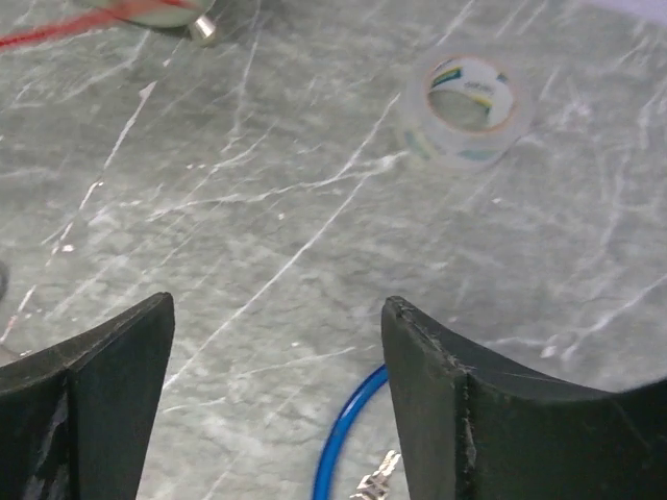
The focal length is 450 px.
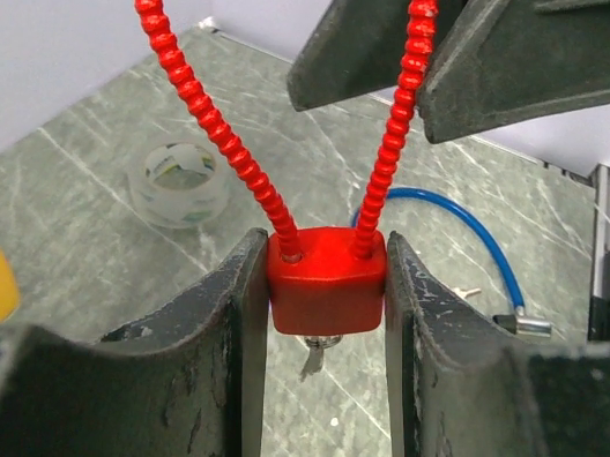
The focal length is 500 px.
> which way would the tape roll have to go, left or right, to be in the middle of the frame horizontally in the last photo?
right
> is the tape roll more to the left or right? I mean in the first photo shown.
right
